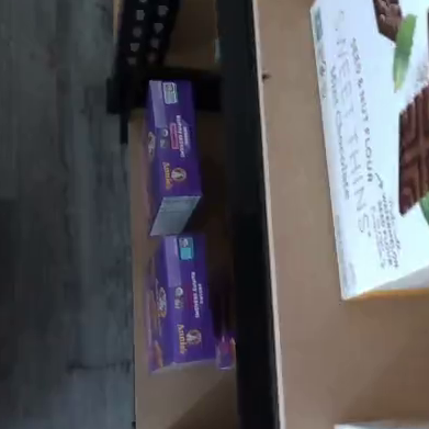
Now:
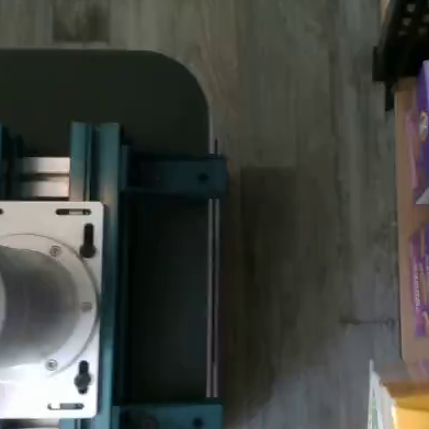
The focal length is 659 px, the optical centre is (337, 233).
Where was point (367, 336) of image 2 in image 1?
[98, 380]
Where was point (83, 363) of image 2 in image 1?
out of view
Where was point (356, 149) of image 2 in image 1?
[87, 182]
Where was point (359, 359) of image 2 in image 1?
[87, 407]
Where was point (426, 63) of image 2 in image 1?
[152, 82]
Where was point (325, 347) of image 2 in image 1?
[47, 396]
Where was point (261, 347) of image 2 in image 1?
out of view
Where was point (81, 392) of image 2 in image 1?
out of view
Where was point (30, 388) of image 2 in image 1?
out of view
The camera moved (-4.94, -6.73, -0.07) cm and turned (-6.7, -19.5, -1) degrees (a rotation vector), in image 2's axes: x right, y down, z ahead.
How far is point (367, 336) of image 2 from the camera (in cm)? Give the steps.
Same point in image 1: (98, 380)
Lens distortion: small
With the camera's turn undone = (98, 380) rotated by (6.7, 19.5, 1) degrees = (333, 292)
Disparity in y = 292 − 336 = -44 px
Pixels from centre = 292 − 233 = 59 px
Depth = (focal length × move down − pixels from centre × move ahead) / disparity = (659 × (-6.73) − 59 × (-0.07)) / (-44) = (-4435.07 − (-4.13)) / (-44) = -4430.94 / (-44) = 100.7 cm
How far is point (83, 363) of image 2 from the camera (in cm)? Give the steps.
Same point in image 1: out of view, so can't triangulate
Estimated depth ≈ 58.5 cm
